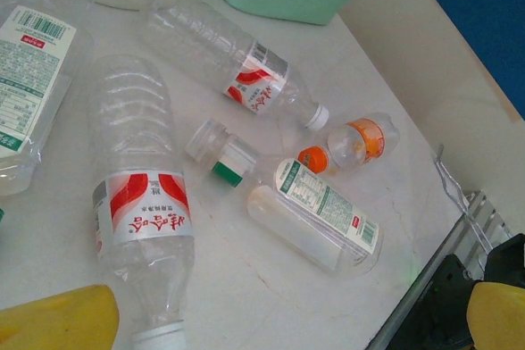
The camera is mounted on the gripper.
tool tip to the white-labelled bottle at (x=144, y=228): 0.16 meters.
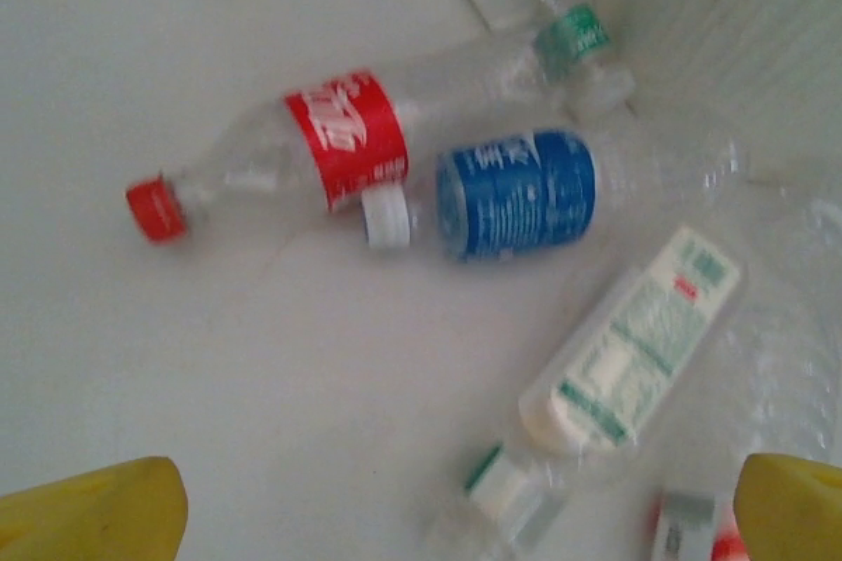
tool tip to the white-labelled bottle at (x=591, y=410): 0.16 meters.
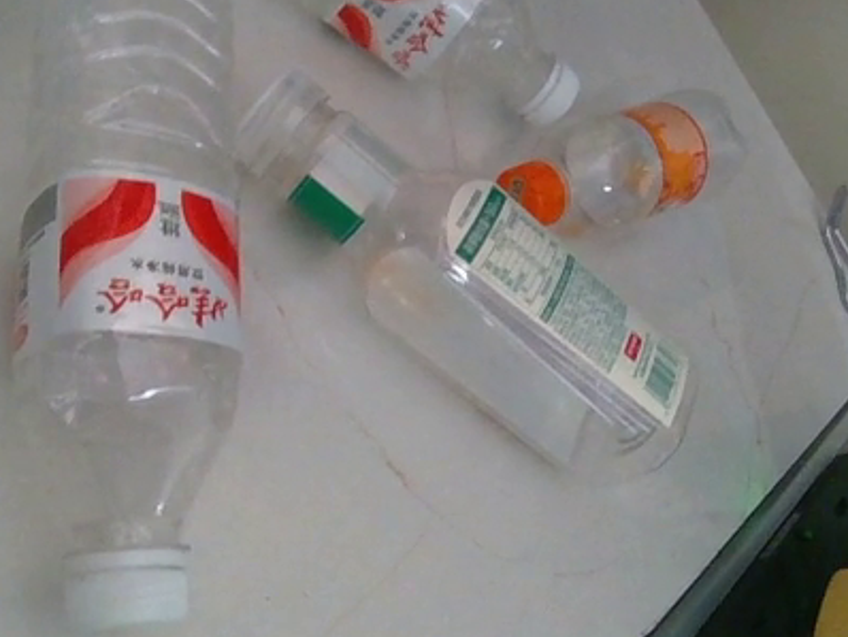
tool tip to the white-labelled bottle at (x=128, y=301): 0.15 meters.
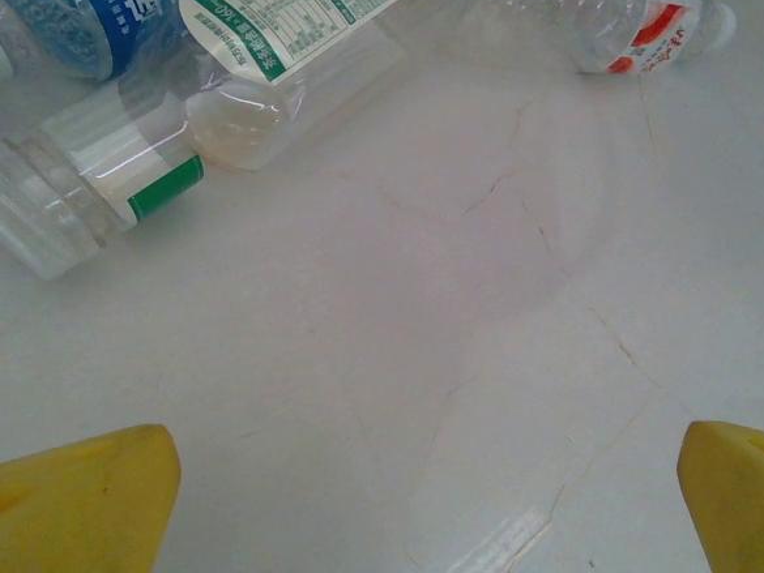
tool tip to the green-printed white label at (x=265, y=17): 0.15 meters.
